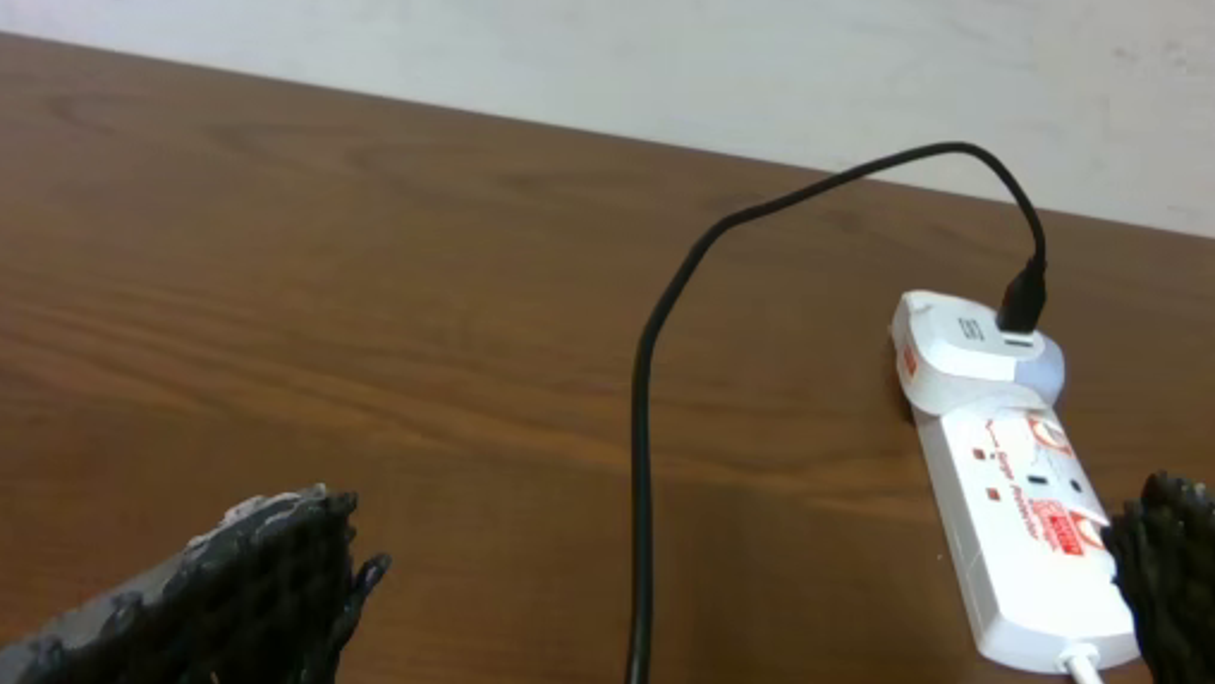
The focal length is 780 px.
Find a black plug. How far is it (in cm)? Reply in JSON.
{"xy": [1022, 304], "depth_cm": 34.3}
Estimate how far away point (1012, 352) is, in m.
0.345
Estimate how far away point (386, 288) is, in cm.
39.9
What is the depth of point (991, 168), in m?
0.623
